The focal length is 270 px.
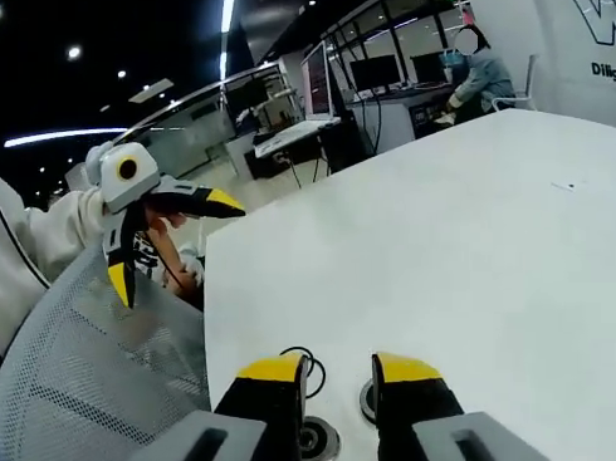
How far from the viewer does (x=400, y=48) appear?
10.317 feet

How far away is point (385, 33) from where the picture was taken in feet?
10.435

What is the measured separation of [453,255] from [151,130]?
573.8 centimetres

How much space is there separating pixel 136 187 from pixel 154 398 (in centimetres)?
23.0

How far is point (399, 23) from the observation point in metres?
2.851

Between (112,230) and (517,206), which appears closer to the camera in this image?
(112,230)

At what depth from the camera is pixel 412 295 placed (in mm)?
250

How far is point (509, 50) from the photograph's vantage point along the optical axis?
1.305 meters

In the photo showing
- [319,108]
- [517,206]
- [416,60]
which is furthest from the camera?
[416,60]

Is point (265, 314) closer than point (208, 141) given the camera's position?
Yes

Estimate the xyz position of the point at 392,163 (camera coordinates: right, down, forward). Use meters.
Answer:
(0.198, -0.158, 0.590)

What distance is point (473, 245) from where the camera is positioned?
0.272 metres

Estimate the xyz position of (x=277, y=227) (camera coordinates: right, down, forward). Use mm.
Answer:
(-58, -5, 503)

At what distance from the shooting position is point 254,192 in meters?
3.407

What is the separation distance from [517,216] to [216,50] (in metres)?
4.849

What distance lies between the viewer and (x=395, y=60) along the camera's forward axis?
7.374 feet

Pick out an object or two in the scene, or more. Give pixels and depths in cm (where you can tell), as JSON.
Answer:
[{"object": "wheels", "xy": [317, 439], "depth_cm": 14.3}, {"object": "rings", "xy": [308, 366]}]

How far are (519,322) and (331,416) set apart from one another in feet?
0.590
